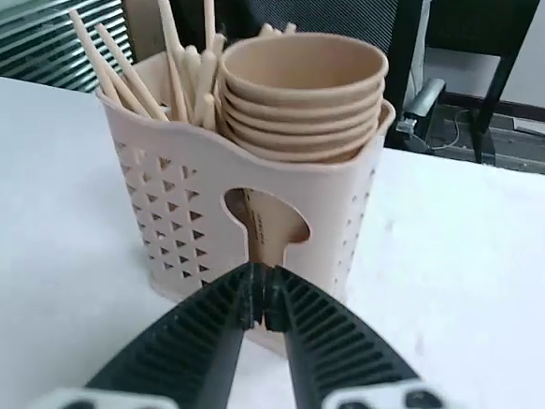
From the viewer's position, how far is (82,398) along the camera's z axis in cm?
7.5

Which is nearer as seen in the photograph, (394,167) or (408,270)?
(408,270)

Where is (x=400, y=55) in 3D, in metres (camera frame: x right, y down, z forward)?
(0.191, -0.221, 0.627)

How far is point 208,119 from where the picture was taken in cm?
19.5

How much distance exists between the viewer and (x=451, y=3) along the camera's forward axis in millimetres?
1341

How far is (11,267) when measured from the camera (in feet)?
1.08

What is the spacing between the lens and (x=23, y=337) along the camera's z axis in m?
0.28

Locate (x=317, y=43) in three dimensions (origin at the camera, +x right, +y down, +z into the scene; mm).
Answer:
(22, -78, 205)

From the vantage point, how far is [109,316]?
298 mm

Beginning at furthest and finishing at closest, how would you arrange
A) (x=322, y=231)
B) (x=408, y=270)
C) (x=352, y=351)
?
(x=408, y=270) > (x=322, y=231) > (x=352, y=351)

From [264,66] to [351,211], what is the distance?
8.3 cm

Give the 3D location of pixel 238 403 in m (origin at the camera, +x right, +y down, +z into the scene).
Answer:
(-0.020, 0.121, 0.255)

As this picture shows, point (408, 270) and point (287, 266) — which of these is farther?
point (408, 270)

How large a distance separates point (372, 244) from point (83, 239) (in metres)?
0.24

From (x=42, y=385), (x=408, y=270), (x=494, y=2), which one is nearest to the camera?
(x=42, y=385)

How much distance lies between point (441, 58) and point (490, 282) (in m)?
1.62

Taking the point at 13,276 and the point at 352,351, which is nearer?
the point at 352,351

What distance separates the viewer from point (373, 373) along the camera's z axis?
8.5 cm

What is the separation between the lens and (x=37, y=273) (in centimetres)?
32.4

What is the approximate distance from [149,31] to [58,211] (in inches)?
32.04

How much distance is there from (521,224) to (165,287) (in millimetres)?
325

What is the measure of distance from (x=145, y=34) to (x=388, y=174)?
84.0 cm

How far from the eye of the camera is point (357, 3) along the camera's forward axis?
61.5 centimetres
